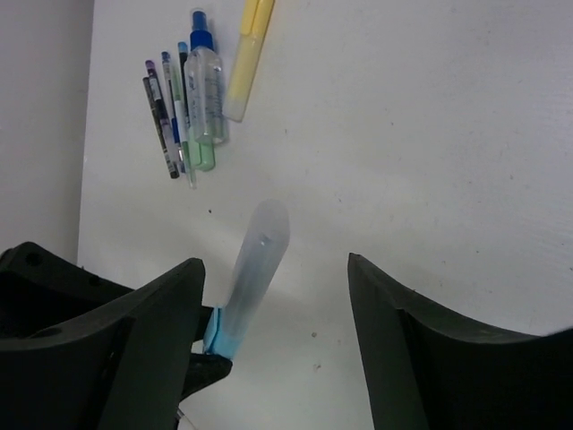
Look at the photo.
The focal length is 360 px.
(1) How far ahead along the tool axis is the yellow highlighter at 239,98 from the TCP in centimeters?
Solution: 21.4 centimetres
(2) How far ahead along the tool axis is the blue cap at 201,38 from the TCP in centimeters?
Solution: 27.2 centimetres
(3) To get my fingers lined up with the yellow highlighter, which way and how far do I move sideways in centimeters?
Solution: left: 3.9 centimetres
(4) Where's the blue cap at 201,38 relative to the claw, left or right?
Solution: left
